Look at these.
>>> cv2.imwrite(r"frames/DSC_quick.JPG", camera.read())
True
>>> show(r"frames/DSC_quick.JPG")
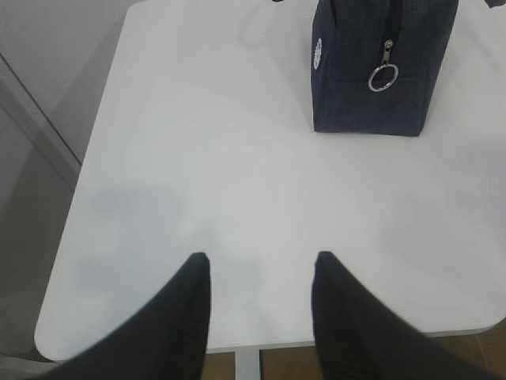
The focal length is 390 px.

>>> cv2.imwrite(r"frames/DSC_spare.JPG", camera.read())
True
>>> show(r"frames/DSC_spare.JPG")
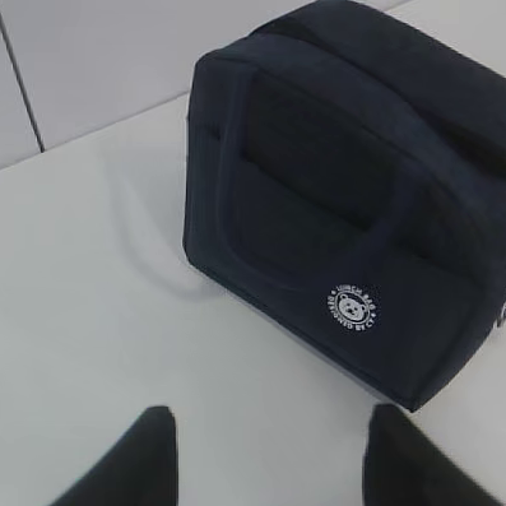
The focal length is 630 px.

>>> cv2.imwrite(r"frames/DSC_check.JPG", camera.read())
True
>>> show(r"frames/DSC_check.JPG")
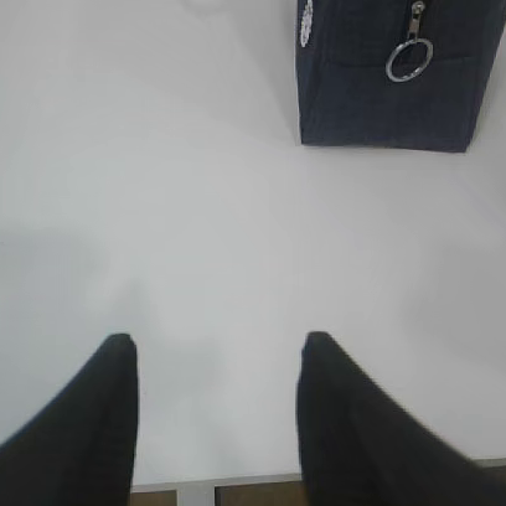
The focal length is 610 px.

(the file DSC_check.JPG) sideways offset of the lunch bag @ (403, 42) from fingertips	118 mm to the right
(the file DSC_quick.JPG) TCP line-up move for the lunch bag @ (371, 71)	112 mm to the right and 35 mm up
